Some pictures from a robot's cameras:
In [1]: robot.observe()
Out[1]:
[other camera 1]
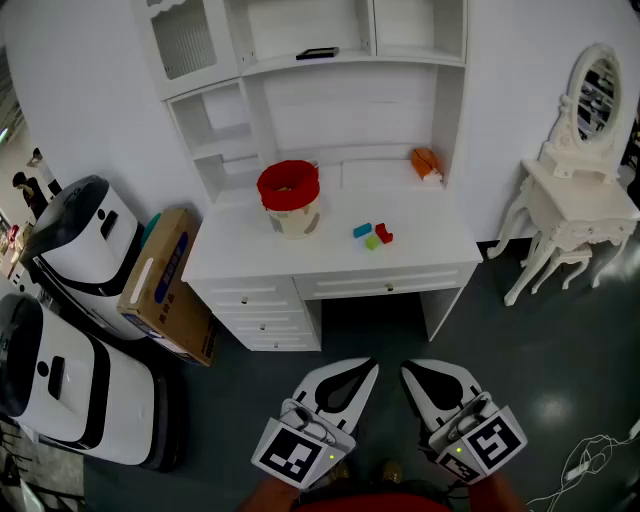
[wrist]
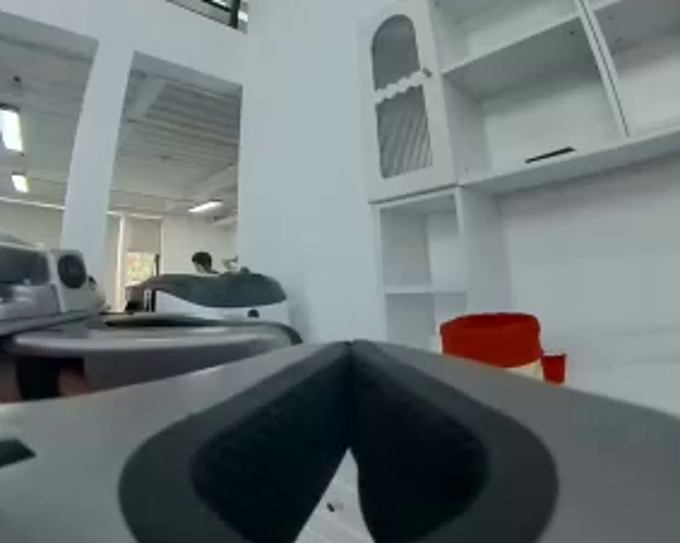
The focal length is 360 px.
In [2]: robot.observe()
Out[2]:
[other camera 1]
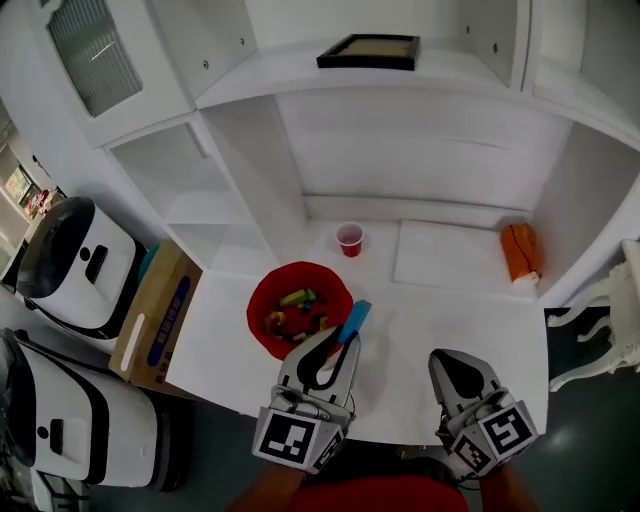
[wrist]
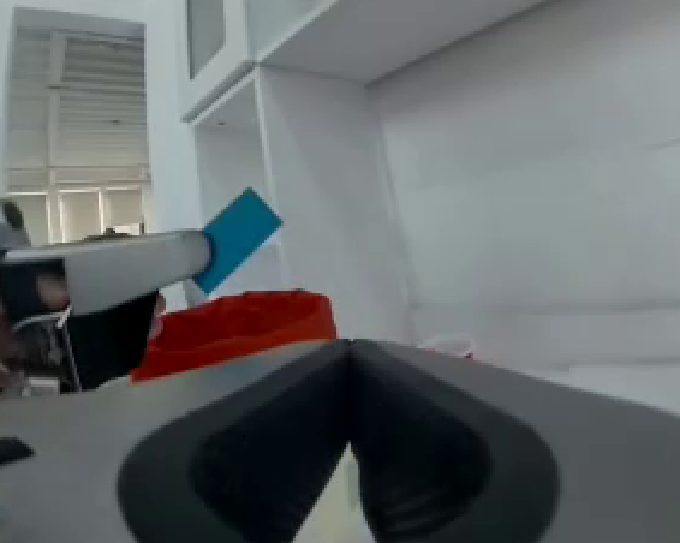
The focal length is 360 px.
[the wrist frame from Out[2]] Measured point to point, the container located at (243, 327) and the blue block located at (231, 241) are 19.3 cm apart.
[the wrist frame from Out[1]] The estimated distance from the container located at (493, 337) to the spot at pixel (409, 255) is 51.4 cm.
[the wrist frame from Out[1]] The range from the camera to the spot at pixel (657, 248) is 68.7 cm.
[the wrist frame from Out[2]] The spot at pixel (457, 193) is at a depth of 51.0 cm.
